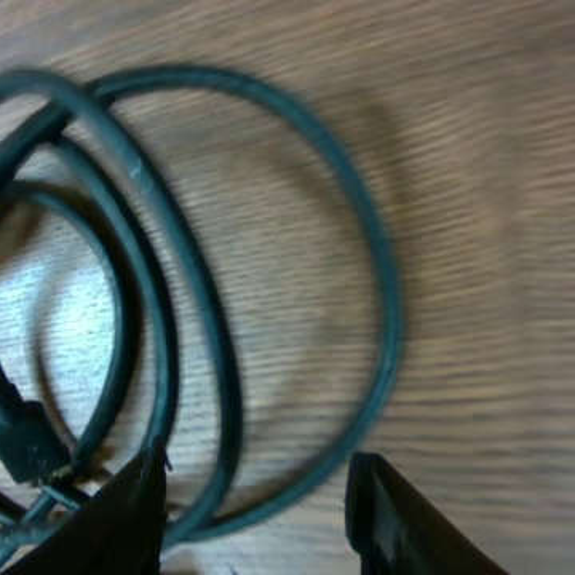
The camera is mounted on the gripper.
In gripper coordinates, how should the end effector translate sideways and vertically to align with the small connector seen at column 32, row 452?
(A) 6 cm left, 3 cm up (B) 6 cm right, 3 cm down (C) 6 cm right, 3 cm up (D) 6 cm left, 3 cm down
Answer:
D
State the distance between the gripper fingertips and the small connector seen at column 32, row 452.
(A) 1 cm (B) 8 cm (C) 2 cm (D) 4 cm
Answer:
B
